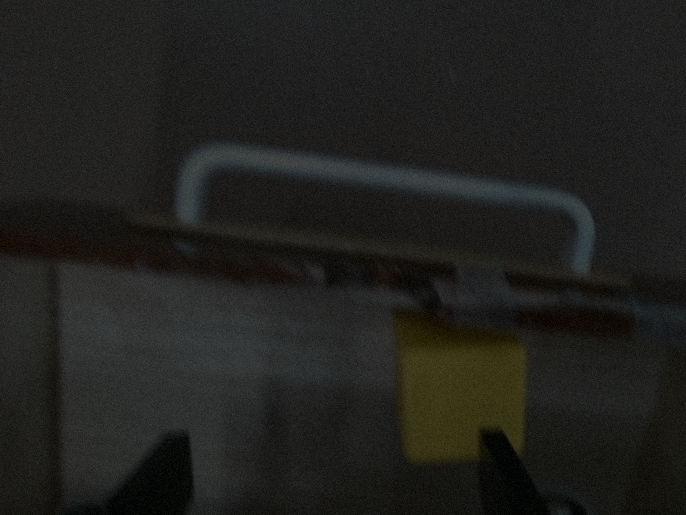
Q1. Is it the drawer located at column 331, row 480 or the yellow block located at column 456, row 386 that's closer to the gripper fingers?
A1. The yellow block.

